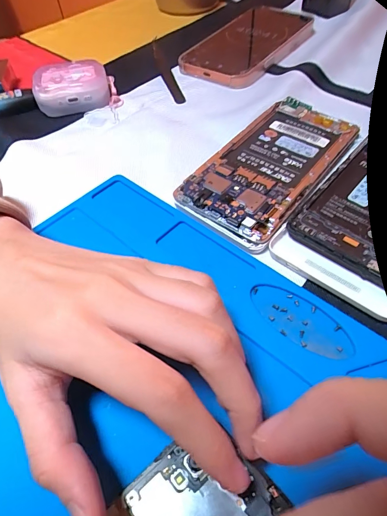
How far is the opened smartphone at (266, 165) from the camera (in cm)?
24.0
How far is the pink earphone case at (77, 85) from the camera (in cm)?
31.6
